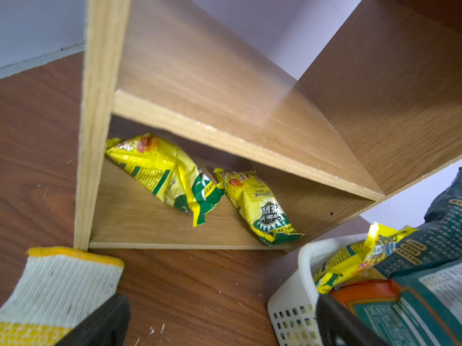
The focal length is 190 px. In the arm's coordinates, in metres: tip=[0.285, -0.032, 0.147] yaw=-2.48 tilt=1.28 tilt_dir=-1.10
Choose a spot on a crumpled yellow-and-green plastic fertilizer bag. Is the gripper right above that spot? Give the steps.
Crumpled yellow-and-green plastic fertilizer bag: at (164, 176)
Going straight down, the gripper lands at: (140, 335)
Gap right in the image ≈ -0.024 m (as if seen from straight overhead; perspective puts the point's pixel right of the landing spot)
Gap up in the image ≈ 0.139 m
Image right, in the arm's axes = (cos(yaw), sin(yaw)) = (cos(-2.48), sin(-2.48)) = (-0.789, -0.614)
Image up, in the arm's axes = (-sin(yaw), cos(yaw)) = (0.614, -0.789)
Move = gap right × image right + gap up × image up = -0.024 × (-0.789, -0.614) + 0.139 × (0.614, -0.789) = (0.104, -0.095) m
Goal = tip + move = (0.285, -0.032) + (0.104, -0.095) = (0.389, -0.127) m
Distance to move = √(0.104² + (-0.095)²) = 0.141 m
Lined up (within 0.02 m)? 0.141 ≥ 0.02, so no
